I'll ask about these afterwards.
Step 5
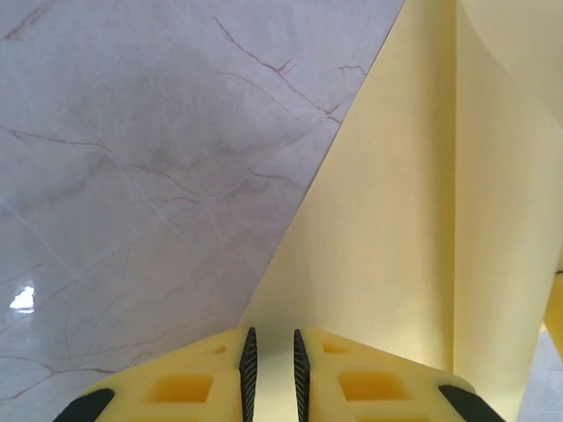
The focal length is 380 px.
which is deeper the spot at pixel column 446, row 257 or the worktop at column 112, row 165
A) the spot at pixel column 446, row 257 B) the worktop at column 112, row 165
A
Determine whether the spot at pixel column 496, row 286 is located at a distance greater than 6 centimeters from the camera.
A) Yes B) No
A
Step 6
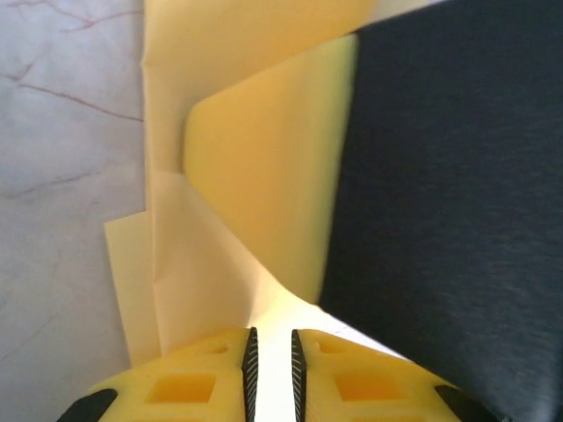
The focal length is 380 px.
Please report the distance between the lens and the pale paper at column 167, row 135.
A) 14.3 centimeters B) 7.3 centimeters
B
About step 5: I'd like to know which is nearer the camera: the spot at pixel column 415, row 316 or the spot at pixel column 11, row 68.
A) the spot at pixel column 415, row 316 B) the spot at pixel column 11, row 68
B
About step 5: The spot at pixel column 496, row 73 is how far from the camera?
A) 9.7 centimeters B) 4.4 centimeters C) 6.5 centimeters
A
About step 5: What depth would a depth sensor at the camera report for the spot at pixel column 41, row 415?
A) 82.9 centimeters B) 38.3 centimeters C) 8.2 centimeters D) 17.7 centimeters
C
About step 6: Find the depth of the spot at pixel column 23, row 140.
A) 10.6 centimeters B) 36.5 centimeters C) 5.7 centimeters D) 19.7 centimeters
C
